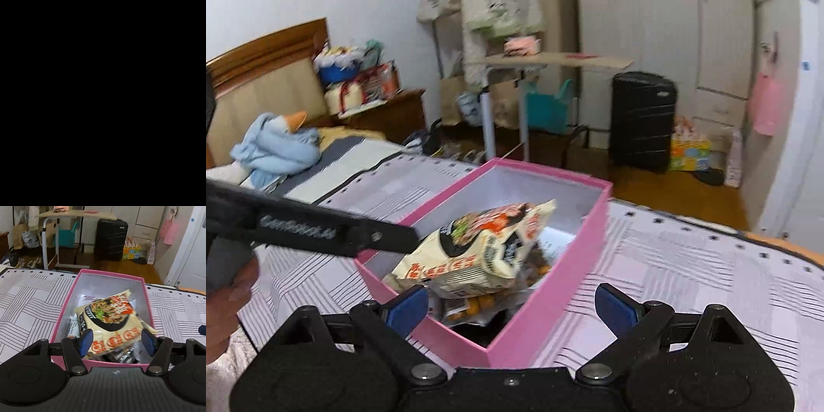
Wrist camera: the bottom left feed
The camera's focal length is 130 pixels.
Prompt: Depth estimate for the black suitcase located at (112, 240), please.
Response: 140 cm.

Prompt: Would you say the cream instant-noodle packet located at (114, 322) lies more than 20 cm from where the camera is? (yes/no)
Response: Yes.

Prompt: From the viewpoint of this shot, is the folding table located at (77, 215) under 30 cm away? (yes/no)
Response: No.

